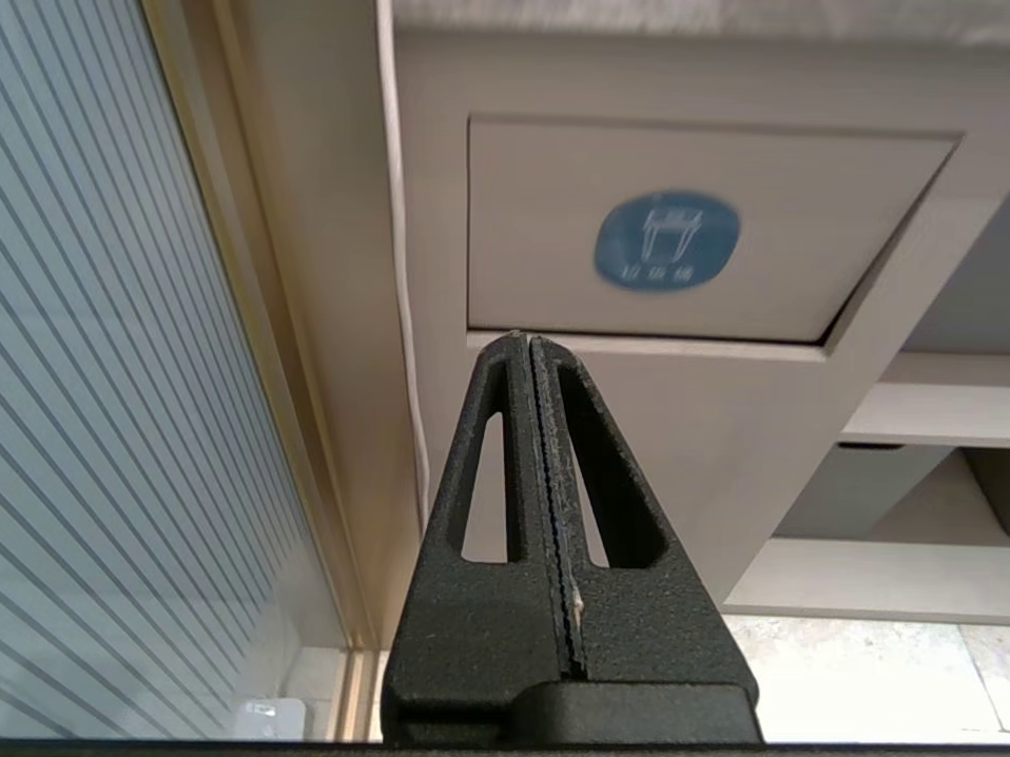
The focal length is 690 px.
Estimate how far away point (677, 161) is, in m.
0.42
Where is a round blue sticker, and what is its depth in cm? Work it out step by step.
Pixel: (671, 230)
Opposite edges: (597, 240), (736, 240)
Apparent span = 736 − 597 = 139 px
Real span ≈ 9.6 cm
Depth = focal length × real span / apparent span = 690 × 9.6 / 139 = 47.7 cm
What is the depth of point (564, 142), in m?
0.42
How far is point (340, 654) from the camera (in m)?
0.78
